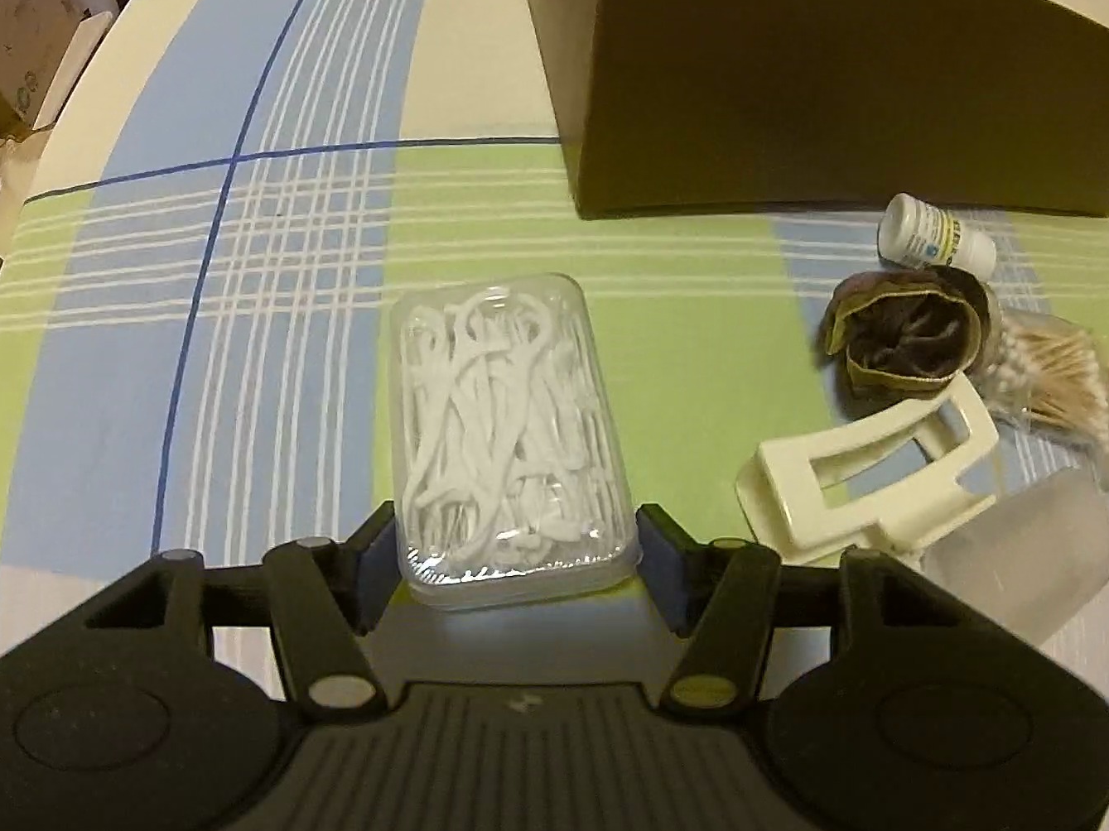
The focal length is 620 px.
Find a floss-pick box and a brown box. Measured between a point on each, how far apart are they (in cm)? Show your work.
Floss-pick box: at (508, 433), depth ≈ 14.3 cm
Brown box: at (819, 77), depth ≈ 16.0 cm
Difference across the image ≈ 14.1 cm
Depth difference = 16.0 − 14.3 = 1.7 cm
Distance = √(difference across the image² + depth difference²) = √(14.1² + 1.7²) = 14.2 cm
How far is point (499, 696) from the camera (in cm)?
6.0
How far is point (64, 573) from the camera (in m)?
0.156
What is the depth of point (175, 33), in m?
0.276
